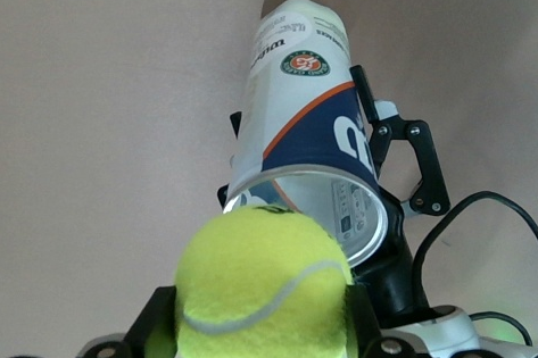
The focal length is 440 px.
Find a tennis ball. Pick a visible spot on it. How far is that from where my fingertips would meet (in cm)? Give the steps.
Where the fingertips would meet: pixel (260, 303), depth ≈ 16.4 cm
Tennis ball: pixel (262, 275), depth ≈ 14.0 cm
Forward = object depth − fingertip depth = 14.0 − 16.4 = -2.4 cm
Right of the fingertips ≈ 0.2 cm
Down from the fingertips ≈ -1.8 cm
Distance = √(forward² + right² + down²) = √((-2.4)² + 0.2² + (-1.8)²) = 3.0 cm
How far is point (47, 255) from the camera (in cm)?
53.1
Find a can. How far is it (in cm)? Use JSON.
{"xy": [303, 159], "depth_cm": 19.3}
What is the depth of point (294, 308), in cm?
13.7
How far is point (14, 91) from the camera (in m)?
0.392
